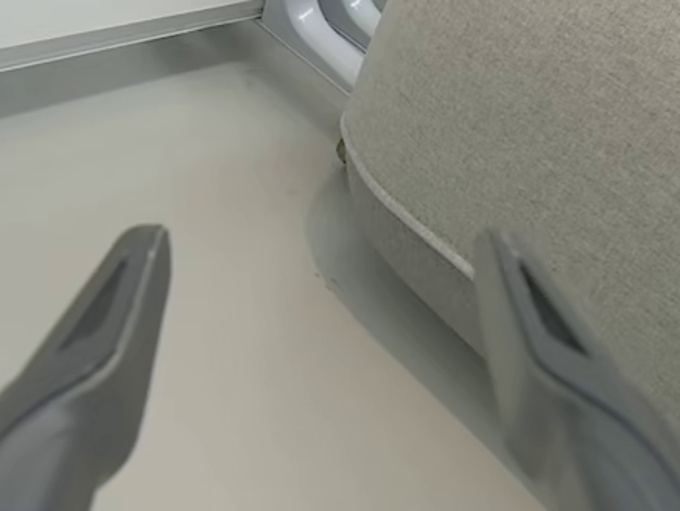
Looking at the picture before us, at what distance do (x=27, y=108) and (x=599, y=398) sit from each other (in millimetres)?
613

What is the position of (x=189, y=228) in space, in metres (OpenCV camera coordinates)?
(-0.112, -0.022, 0.568)

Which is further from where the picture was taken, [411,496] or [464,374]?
[464,374]

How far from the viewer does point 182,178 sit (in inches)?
23.79

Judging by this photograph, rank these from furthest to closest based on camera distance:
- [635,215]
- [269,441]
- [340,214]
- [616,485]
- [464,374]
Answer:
[340,214]
[464,374]
[269,441]
[635,215]
[616,485]

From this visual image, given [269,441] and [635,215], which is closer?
[635,215]

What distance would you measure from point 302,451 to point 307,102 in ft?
1.22

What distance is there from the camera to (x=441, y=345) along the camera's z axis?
56.5 centimetres

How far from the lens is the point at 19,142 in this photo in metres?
0.57

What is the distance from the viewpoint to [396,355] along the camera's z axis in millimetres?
546

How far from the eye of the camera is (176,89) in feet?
2.24

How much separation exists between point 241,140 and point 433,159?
0.26 metres

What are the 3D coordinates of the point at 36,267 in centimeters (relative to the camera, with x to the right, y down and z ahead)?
(-20.4, 0.7, 50.4)

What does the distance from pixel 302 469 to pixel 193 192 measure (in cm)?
24.2

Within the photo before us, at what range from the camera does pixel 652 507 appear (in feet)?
0.22

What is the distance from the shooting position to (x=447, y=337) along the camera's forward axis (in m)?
0.57

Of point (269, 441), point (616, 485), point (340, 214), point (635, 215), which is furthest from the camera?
point (340, 214)

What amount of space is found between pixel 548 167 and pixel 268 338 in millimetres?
229

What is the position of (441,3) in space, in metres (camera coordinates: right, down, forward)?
(0.056, -0.139, 0.412)

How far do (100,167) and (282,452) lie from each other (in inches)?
10.64

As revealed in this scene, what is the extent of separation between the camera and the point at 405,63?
43.9 centimetres

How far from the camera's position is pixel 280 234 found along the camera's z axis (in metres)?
0.59
